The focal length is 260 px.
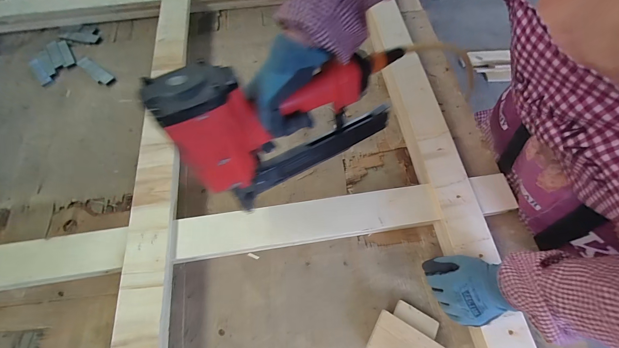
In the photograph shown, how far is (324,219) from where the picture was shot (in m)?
0.484

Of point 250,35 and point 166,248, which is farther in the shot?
point 250,35

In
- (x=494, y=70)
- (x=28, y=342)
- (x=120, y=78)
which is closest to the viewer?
(x=28, y=342)

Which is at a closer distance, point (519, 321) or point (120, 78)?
point (519, 321)

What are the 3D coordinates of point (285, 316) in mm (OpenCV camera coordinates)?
(-42, 247, 457)

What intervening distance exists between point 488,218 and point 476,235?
0.096m

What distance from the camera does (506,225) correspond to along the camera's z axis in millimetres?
516

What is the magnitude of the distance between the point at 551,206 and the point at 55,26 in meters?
1.232

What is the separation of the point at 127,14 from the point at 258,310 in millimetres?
866

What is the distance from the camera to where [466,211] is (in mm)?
470

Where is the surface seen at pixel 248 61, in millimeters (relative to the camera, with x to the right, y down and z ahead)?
(-160, -294, 692)

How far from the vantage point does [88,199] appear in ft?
1.818

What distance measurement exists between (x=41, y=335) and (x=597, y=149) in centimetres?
78.9

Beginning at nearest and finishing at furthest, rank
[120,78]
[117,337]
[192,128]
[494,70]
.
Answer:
[192,128], [117,337], [120,78], [494,70]

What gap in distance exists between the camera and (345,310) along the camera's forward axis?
460mm

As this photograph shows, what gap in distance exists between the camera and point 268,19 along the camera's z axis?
77.0 cm

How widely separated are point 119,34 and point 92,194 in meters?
0.473

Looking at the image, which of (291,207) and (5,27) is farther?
(5,27)

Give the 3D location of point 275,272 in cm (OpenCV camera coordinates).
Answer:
(-6.2, 18.1, 48.7)

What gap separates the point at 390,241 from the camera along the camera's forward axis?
0.509m

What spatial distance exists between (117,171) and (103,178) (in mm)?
34

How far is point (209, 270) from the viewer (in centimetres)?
48.9

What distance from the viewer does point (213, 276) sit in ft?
1.590
